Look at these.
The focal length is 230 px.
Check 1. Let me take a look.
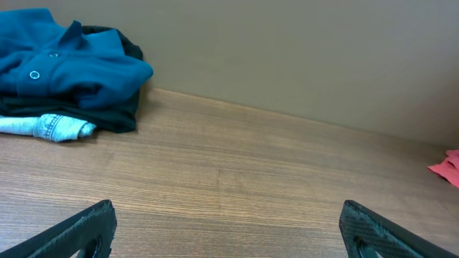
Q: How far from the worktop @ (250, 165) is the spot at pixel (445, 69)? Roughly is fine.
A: 25 inches
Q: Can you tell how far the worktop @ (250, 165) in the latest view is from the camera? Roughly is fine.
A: 17 inches
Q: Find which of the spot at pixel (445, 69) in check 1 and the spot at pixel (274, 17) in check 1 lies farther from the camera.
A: The spot at pixel (445, 69) in check 1
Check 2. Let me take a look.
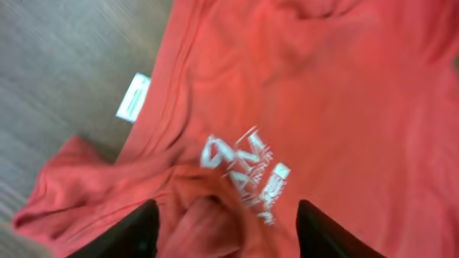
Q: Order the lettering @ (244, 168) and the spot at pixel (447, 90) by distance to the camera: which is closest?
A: The lettering @ (244, 168)
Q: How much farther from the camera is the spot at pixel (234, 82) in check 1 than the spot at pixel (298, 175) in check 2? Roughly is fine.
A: 15 inches
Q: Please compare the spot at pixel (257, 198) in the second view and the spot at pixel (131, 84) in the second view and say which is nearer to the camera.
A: The spot at pixel (131, 84) in the second view
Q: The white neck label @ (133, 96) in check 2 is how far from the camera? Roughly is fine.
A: 7 inches
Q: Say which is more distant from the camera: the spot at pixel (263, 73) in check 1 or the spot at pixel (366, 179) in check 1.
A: The spot at pixel (263, 73) in check 1
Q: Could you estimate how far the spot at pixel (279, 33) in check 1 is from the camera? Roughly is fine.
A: 21 inches
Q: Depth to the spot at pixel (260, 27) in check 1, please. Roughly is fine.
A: 21 inches
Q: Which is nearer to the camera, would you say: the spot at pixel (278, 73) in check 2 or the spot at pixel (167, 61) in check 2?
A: The spot at pixel (167, 61) in check 2
